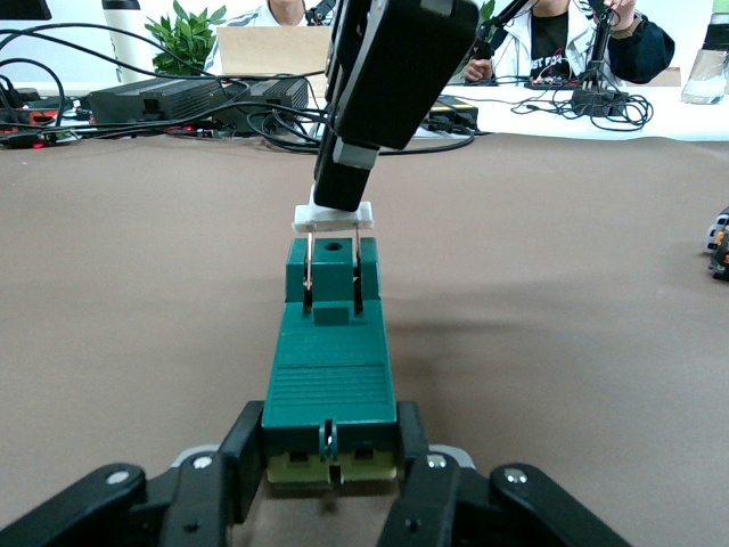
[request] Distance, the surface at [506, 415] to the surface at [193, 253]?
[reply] 22.8cm
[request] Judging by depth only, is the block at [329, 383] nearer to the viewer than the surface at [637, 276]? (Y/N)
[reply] Y
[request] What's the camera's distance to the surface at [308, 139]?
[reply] 55.8cm
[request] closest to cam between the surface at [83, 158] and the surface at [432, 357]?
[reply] the surface at [432, 357]
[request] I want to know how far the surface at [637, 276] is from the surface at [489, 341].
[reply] 12.7cm
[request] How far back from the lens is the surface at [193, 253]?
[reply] 30.4cm
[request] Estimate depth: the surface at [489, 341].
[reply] 21.9cm
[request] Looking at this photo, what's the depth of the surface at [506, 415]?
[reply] 17.7cm
